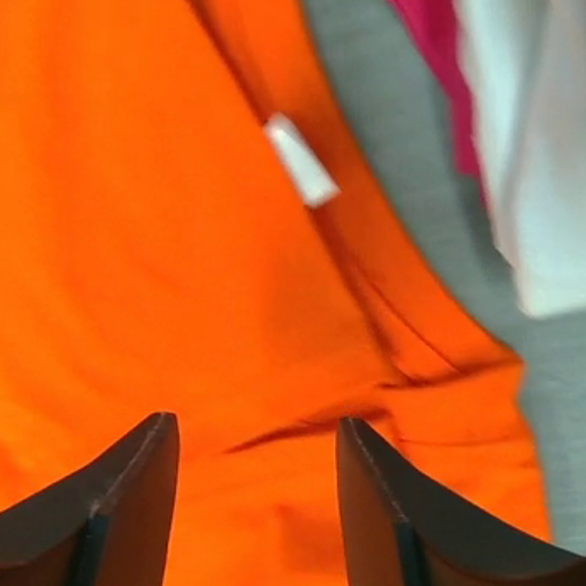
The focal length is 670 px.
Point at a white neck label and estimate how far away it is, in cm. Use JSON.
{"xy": [304, 158], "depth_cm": 19.0}
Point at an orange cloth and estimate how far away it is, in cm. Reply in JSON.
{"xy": [58, 204], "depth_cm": 21.9}
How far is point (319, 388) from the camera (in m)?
0.215
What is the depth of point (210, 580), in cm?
24.4
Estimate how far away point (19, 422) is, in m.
0.245
